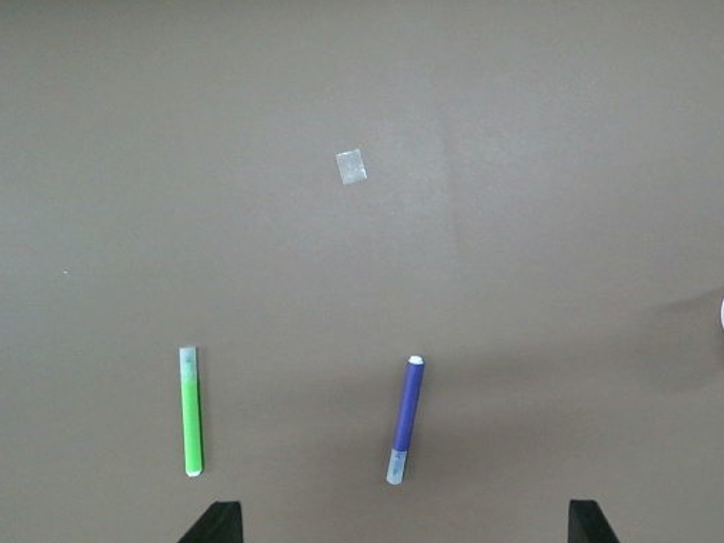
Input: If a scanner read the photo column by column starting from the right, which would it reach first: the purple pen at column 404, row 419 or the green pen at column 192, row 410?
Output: The purple pen.
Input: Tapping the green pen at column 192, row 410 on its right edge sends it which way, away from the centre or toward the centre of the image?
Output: Away from the centre.
